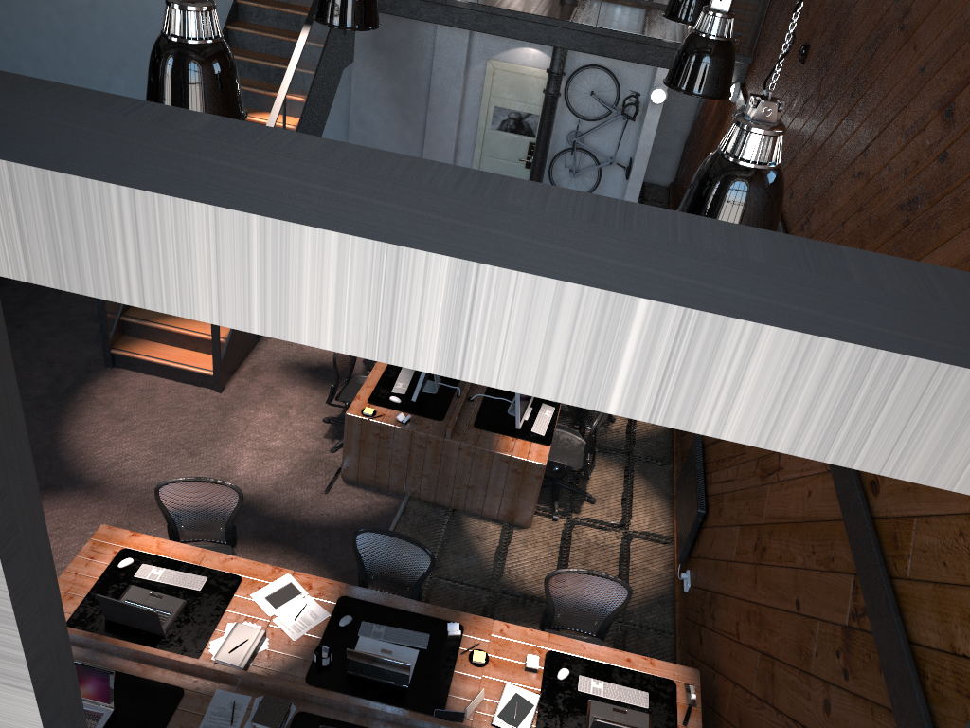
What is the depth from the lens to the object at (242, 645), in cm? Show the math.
Edges: (248, 623), (230, 665)
Physical size across the view ≈ 27.6 cm
Size in the image = √((248 - 230)² + (665 - 623)²) = 46 px
Focal length ≈ 840 px
Distance from the camera = focal length × physical size / size in the image = 840 × 27.6 / 46 = 504.0 cm
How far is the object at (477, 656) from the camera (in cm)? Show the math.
Edges: (470, 646), (485, 665)
Physical size across the view ≈ 14.9 cm
Size in the image = √((485 - 470)² + (665 - 646)²) = 24 px
Distance from the camera = focal length × physical size / size in the image = 840 × 14.9 / 24 = 521.5 cm
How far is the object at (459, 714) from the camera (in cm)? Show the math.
Edges: (433, 715), (484, 693)
Physical size across the view ≈ 32.3 cm
Size in the image = √((484 - 433)² + (715 - 693)²) = 56 px
Distance from the camera = focal length × physical size / size in the image = 840 × 32.3 / 56 = 484.5 cm
